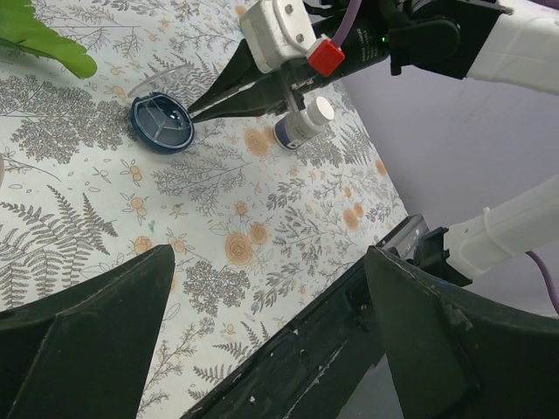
Teleop here — fingers closer to the pill bottle at [295, 128] or the green leaf at [24, 34]?
A: the pill bottle
B: the green leaf
B
How far is the lid at [319, 109] from my fingertips?
A: 15 inches
B: 8 inches
A
